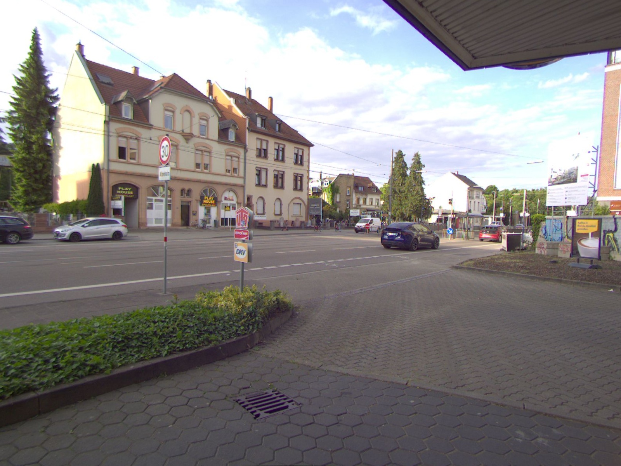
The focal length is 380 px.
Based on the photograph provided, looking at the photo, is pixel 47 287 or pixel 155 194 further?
pixel 155 194

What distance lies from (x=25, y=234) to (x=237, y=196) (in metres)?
24.6

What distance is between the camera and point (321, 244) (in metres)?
22.4

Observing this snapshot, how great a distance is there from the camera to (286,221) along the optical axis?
166ft

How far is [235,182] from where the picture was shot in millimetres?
43296

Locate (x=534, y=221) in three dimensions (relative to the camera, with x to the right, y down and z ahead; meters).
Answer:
(13.01, -0.62, 22.92)

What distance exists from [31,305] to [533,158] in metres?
51.6

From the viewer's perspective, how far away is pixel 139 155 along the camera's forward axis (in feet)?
112

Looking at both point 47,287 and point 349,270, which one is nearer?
point 47,287

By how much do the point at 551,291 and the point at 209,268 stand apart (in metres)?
9.41

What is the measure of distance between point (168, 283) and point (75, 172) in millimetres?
32097

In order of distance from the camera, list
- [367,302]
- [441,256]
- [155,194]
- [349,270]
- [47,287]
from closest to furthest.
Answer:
[367,302]
[47,287]
[349,270]
[441,256]
[155,194]

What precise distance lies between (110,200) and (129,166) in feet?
12.3

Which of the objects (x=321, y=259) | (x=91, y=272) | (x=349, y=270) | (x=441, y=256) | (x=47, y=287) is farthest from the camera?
(x=441, y=256)

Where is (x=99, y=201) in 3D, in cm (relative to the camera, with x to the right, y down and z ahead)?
(-1768, -251, 3116)

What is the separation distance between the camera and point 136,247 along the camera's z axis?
17.5 m

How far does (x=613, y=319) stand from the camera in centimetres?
636

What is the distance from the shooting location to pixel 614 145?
110 ft

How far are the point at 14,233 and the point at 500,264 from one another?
2404 cm

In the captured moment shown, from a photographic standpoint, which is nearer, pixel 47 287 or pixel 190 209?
pixel 47 287

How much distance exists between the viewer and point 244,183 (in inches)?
1756

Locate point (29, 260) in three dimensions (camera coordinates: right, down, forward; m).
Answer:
(-9.30, 0.88, 12.20)

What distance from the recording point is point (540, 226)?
22354 mm
